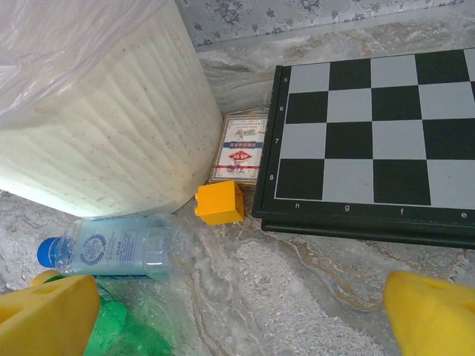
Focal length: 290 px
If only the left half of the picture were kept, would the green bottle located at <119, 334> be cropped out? No
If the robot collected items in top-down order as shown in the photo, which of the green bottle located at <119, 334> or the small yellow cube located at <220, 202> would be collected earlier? The small yellow cube
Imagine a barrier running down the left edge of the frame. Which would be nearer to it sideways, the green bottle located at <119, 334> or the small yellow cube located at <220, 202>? The green bottle
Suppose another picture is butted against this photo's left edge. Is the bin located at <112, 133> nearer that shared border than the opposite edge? Yes
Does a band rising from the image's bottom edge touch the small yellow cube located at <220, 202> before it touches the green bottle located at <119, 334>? No
